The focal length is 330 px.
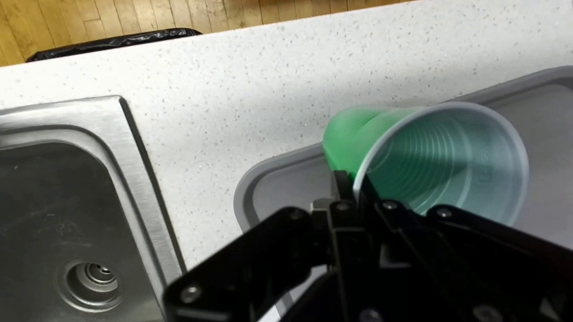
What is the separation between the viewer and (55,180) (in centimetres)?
49.2

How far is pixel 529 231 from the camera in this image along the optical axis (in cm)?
41.3

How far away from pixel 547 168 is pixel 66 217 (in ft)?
2.205

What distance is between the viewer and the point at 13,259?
539mm

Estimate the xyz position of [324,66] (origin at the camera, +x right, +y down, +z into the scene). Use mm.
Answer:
(35, -91, 329)

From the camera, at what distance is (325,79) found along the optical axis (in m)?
0.333

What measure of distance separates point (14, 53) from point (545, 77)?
4.791 feet

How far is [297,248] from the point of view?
118 millimetres

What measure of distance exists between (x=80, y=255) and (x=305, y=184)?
42.9 cm

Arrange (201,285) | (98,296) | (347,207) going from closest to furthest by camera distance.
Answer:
(201,285), (347,207), (98,296)

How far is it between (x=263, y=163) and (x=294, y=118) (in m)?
0.058

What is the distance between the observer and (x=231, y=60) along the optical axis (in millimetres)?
322

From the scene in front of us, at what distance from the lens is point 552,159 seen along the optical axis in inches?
14.91

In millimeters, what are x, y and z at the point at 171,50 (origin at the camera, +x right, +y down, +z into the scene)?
(-114, -103, 316)

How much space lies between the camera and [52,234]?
20.74 inches

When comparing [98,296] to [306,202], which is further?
[98,296]

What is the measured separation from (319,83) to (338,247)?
260mm

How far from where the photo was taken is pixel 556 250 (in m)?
0.099

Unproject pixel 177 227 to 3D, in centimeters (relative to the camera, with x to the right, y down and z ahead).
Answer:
(-13.2, 8.4, 38.7)

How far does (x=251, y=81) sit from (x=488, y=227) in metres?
0.263

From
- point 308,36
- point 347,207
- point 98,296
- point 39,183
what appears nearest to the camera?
point 347,207

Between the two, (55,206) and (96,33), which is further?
(96,33)
